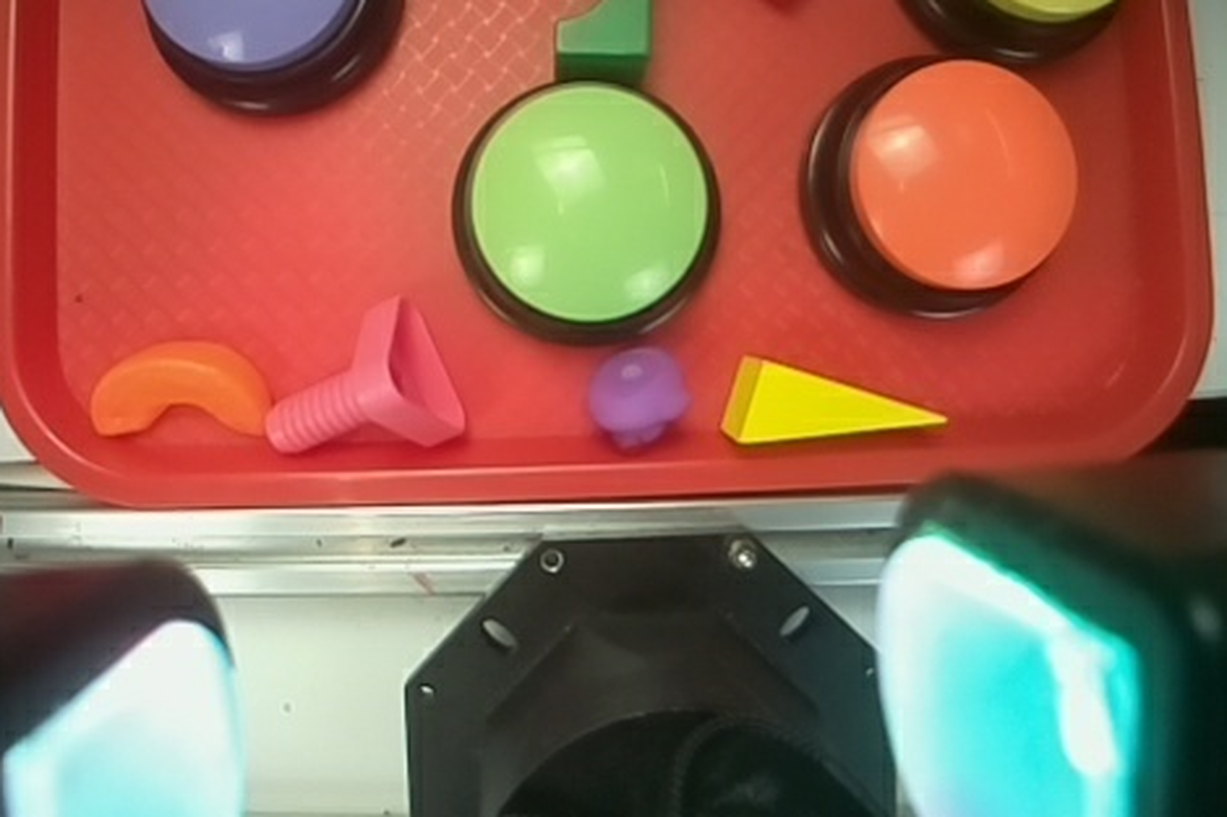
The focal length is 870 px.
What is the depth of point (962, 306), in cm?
27.8
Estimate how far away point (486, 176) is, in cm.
26.1
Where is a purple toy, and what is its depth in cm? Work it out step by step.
Location: (638, 395)
Endpoints: (594, 419), (683, 375)
Apparent size = sqrt((683 - 594)^2 + (419 - 375)^2) = 99 px
Real size ≈ 3.1 cm
Distance from the camera = focal length * real size / apparent size = 870 * 3.1 / 99 = 27.2 cm
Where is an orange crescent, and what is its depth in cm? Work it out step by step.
Location: (178, 390)
Endpoints: (92, 390), (267, 390)
Apparent size = 267 - 92 = 175 px
Real size ≈ 5.5 cm
Distance from the camera = focal length * real size / apparent size = 870 * 5.5 / 175 = 27.3 cm
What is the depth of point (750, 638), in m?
0.263
